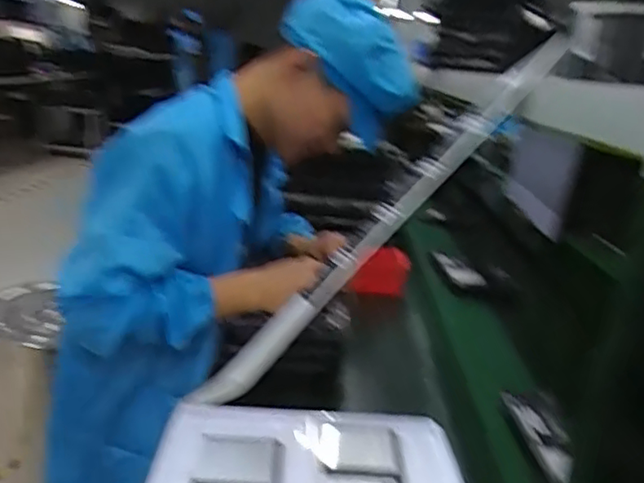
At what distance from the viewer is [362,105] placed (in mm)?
869

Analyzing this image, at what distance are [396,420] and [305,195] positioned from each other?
718 mm

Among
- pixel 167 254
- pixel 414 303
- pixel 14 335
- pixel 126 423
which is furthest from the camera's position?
pixel 14 335

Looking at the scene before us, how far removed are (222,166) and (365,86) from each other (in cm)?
22.7

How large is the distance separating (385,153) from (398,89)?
44.9cm

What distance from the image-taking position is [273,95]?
3.032 feet

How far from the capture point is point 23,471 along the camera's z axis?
66.31 inches

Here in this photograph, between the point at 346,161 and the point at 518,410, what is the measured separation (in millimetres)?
668

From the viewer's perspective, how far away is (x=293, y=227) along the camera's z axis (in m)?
1.15

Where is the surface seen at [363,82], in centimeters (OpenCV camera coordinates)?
(5.8, -21.9, 84.4)

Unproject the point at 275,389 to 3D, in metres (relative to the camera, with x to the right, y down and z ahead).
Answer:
(-0.068, 0.215, 0.887)

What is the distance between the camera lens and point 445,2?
59.26 inches

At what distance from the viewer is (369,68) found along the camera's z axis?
83.2 centimetres

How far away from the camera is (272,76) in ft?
2.93

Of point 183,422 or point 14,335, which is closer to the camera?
point 183,422

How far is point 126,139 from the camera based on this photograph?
31.43 inches

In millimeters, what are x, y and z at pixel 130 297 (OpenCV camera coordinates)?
(-242, 71, 775)

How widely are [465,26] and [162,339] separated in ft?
3.50

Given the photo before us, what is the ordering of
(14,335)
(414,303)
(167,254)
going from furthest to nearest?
1. (14,335)
2. (414,303)
3. (167,254)

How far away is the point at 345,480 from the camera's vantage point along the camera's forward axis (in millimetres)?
654

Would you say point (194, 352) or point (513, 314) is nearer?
point (194, 352)

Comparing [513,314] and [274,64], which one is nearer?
[274,64]

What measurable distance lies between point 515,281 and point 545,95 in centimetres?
63.9
